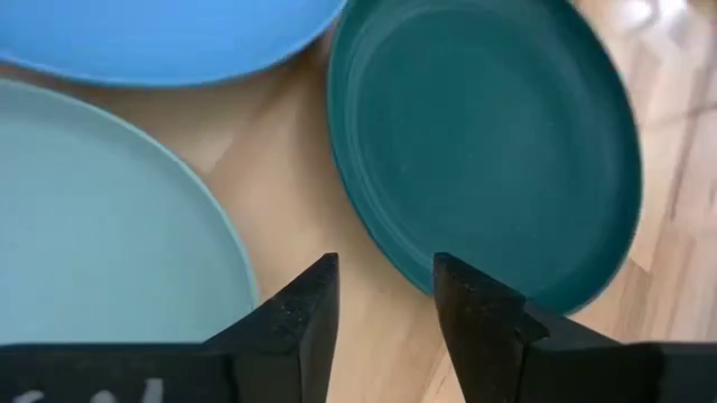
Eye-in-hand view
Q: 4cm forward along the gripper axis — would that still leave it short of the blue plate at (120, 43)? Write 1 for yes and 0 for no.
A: 1
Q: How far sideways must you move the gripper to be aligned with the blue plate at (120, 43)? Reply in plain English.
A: The horizontal offset in the image from the tool tip to the blue plate at (120, 43) is 10.5cm left.
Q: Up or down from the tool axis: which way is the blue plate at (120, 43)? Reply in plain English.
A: For pointing at the blue plate at (120, 43), the required vertical shift in the gripper's own frame is up.
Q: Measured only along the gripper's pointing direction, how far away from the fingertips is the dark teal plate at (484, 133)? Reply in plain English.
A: Along the tool axis, the dark teal plate at (484, 133) sits beyond the tool tip by 11.3cm.
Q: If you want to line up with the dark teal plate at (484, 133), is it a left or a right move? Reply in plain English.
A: Compared with the jaws, the dark teal plate at (484, 133) is off to the right.
